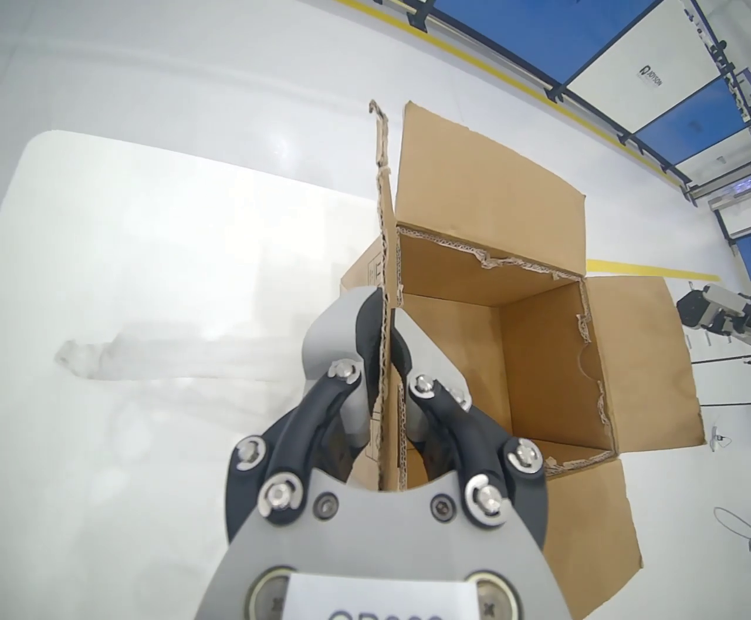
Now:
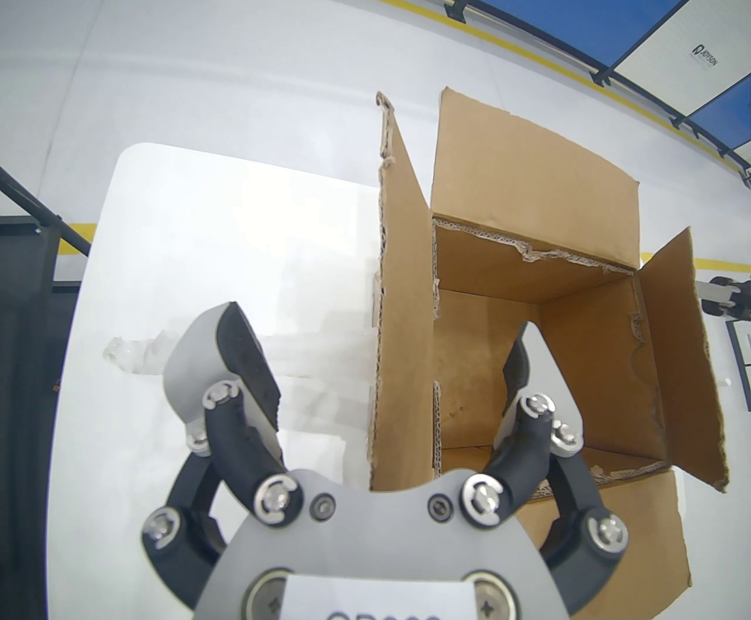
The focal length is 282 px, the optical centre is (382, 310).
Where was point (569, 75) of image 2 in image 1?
[524, 90]
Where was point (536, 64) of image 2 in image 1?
[494, 78]
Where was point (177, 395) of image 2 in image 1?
moved
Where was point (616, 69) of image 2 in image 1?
[568, 86]
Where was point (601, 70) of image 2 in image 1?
[555, 86]
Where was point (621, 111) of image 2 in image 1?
[572, 127]
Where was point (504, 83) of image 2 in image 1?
[463, 95]
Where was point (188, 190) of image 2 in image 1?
[104, 183]
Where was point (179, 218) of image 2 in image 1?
[91, 214]
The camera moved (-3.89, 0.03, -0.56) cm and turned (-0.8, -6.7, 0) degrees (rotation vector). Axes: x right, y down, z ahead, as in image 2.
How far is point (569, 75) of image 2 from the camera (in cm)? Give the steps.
In image 1: (524, 90)
Lens distortion: too large to triangulate
Estimated depth ~ 204.8 cm
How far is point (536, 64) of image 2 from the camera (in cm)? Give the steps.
In image 1: (494, 78)
Lens distortion: too large to triangulate
Estimated depth ~ 190.6 cm
